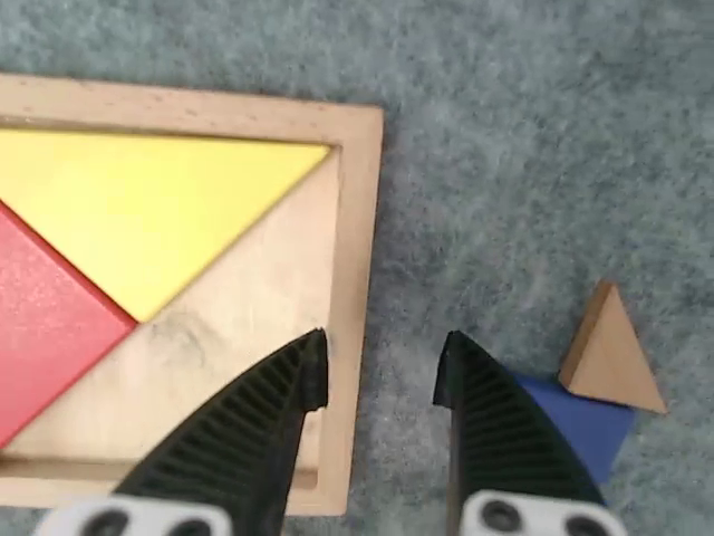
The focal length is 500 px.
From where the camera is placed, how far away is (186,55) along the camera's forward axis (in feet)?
0.430

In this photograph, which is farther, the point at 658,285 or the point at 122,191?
the point at 658,285

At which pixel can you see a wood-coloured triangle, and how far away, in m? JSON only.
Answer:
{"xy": [608, 359], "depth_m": 0.153}

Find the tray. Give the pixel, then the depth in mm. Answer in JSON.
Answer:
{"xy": [358, 223], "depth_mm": 135}

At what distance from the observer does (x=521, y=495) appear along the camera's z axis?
0.079 meters

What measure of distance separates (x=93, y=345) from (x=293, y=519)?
0.277 feet

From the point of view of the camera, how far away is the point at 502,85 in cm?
13.9

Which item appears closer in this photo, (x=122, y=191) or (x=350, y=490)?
(x=122, y=191)

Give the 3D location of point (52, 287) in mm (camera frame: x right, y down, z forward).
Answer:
(-83, 5, 133)

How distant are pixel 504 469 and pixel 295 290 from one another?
3.14 inches

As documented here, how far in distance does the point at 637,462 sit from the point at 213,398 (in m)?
0.147

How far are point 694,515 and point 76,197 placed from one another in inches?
8.81

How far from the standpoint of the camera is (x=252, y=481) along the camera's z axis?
0.269 ft

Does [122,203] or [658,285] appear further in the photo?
[658,285]

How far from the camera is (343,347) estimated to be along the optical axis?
0.143m

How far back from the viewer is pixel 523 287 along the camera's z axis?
153mm

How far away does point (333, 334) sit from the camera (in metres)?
0.142

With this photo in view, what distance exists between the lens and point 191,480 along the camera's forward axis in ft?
0.267

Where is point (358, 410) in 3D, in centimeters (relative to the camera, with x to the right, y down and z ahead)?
(-0.3, 4.5, 15.9)
